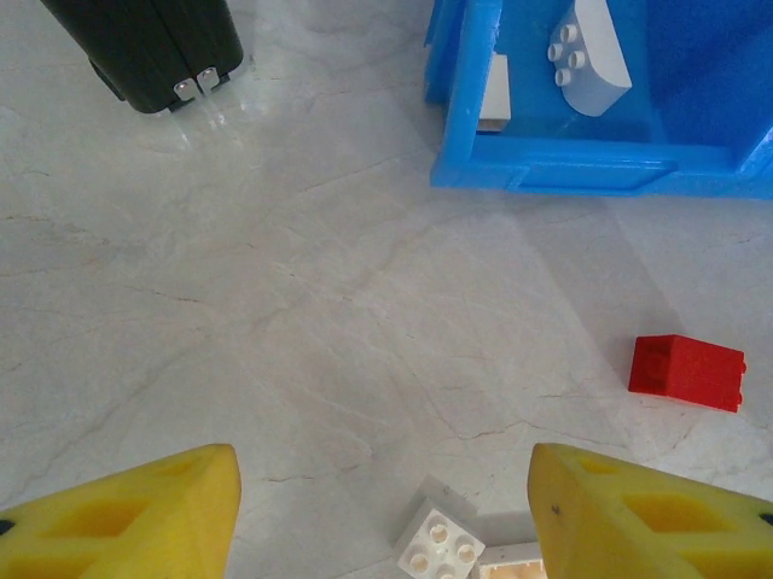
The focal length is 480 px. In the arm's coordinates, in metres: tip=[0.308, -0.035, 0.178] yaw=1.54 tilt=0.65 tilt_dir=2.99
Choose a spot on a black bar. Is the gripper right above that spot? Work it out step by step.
Black bar: at (151, 50)
Spot straight below the gripper: (354, 414)
Error right in the picture ≈ -0.090 m
Error up in the picture ≈ 0.159 m
Picture right, in the arm's axes = (cos(yaw), sin(yaw)) = (cos(1.54), sin(1.54)) = (0.031, 1.000)
Picture up, in the arm's axes = (-sin(yaw), cos(yaw)) = (-1.000, 0.031)
Move = error right × picture right + error up × picture up = -0.090 × (0.031, 1.000) + 0.159 × (-1.000, 0.031) = (-0.162, -0.085) m
Target = tip + move = (0.308, -0.035) + (-0.162, -0.085) = (0.146, -0.120) m
Distance to move = √((-0.162)² + (-0.085)²) = 0.183 m
Lined up (within 0.02 m)? 0.183 ≥ 0.02, so no
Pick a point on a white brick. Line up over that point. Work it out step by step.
White brick: at (437, 547)
Spot straight below the gripper: (354, 414)
Error right in the picture ≈ 0.040 m
Error up in the picture ≈ -0.061 m
Picture right, in the arm's axes = (cos(yaw), sin(yaw)) = (cos(1.54), sin(1.54)) = (0.031, 1.000)
Picture up, in the arm's axes = (-sin(yaw), cos(yaw)) = (-1.000, 0.031)
Move = error right × picture right + error up × picture up = 0.040 × (0.031, 1.000) + (-0.061) × (-1.000, 0.031) = (0.062, 0.038) m
Target = tip + move = (0.308, -0.035) + (0.062, 0.038) = (0.370, 0.003) m
Distance to move = √(0.062² + 0.038²) = 0.073 m
Lined up already (within 0.02 m)? 0.073 ≥ 0.02, so no
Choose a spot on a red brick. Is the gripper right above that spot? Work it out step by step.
Red brick: at (687, 370)
Spot straight below the gripper: (354, 414)
Error right in the picture ≈ 0.165 m
Error up in the picture ≈ 0.020 m
Picture right, in the arm's axes = (cos(yaw), sin(yaw)) = (cos(1.54), sin(1.54)) = (0.031, 1.000)
Picture up, in the arm's axes = (-sin(yaw), cos(yaw)) = (-1.000, 0.031)
Move = error right × picture right + error up × picture up = 0.165 × (0.031, 1.000) + 0.020 × (-1.000, 0.031) = (-0.015, 0.166) m
Target = tip + move = (0.308, -0.035) + (-0.015, 0.166) = (0.293, 0.131) m
Distance to move = √((-0.015)² + 0.166²) = 0.167 m
Lined up (within 0.02 m)? 0.167 ≥ 0.02, so no
